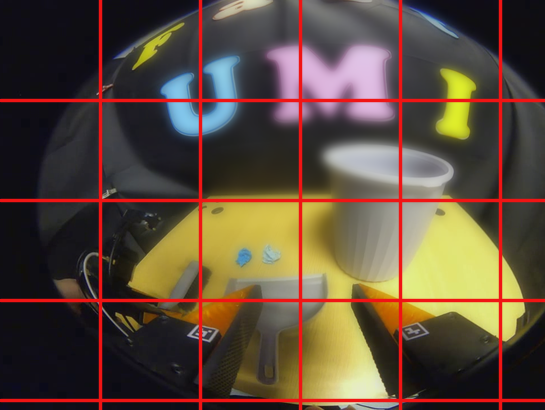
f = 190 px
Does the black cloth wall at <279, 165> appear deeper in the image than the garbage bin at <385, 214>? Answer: yep
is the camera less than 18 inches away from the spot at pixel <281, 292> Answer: yep
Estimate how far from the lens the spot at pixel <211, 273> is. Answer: 15.7 inches or so.
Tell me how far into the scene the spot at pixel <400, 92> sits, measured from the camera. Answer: Close to 12.9 inches.
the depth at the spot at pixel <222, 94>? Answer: Somewhere near 19.2 inches.
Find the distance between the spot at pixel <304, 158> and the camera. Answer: About 23.0 inches from the camera.
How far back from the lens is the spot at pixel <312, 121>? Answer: Approximately 19.3 inches.
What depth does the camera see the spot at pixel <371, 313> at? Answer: Roughly 3.3 inches.
